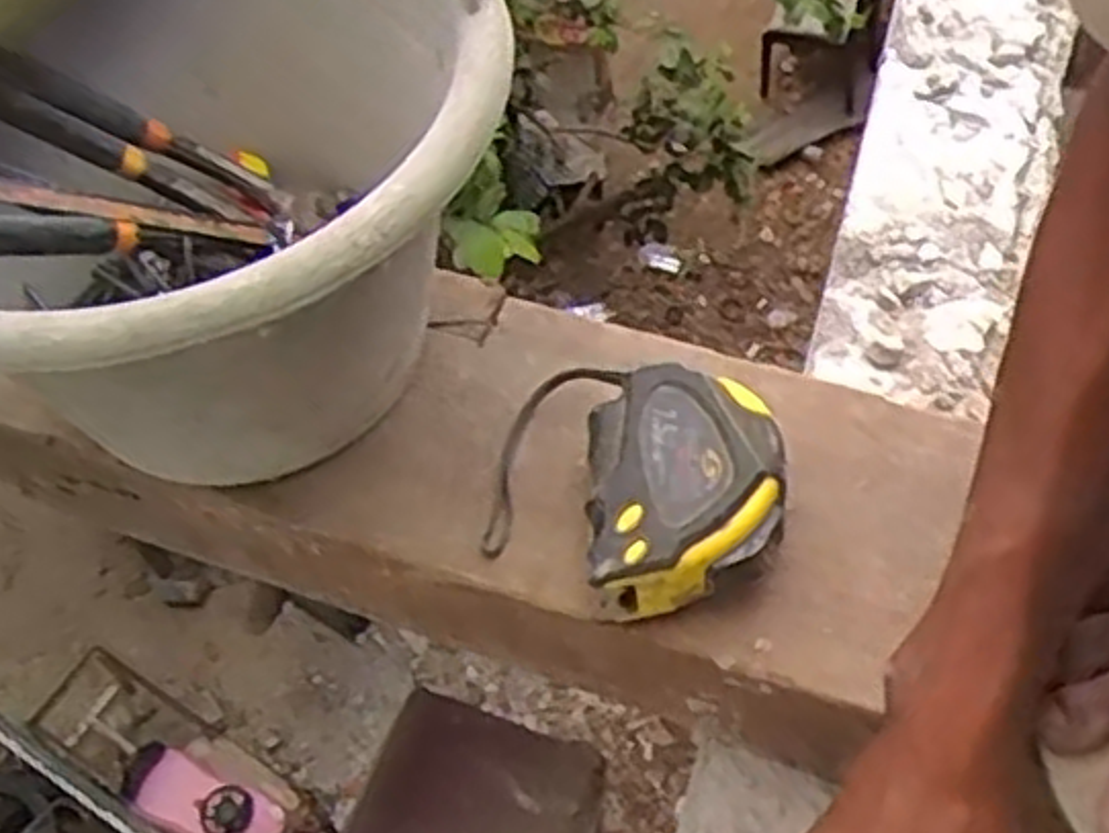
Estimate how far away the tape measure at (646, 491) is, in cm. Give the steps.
Edge pixels: (493, 491), (787, 491)
Physical span ≈ 11.6 cm
Span in the image = 787 - 493 = 294 px
Focal length ≈ 1240 px
Depth = focal length × physical span / span in the image = 1240 × 11.6 / 294 = 48.9 cm
